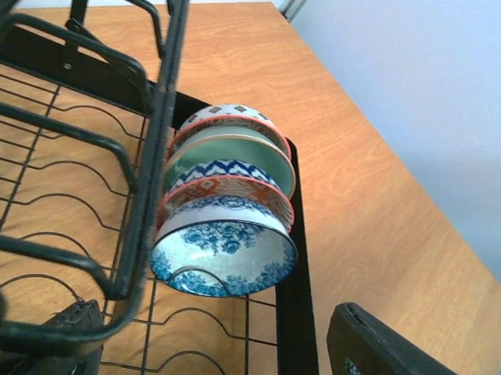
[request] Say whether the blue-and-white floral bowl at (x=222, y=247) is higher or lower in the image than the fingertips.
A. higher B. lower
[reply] A
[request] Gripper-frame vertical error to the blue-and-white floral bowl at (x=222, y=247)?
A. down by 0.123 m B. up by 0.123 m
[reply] A
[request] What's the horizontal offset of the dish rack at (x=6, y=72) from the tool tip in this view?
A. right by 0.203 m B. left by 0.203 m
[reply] B
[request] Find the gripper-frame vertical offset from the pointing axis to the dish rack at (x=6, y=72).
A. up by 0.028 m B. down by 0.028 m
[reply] A
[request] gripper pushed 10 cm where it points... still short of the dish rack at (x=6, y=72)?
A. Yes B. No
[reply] A
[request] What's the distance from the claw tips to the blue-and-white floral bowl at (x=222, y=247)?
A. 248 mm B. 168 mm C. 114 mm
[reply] A
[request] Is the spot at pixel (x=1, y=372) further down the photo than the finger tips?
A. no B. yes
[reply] B
